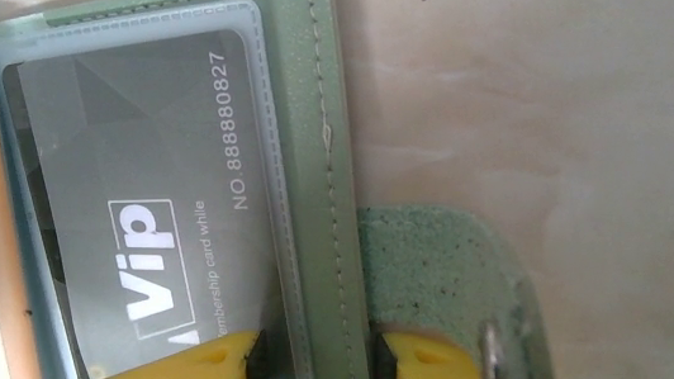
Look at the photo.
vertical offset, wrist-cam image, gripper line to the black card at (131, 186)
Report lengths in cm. 2.8 centimeters up
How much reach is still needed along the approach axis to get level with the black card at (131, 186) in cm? 1.4 centimeters
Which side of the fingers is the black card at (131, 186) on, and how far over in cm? 3.6 centimeters left
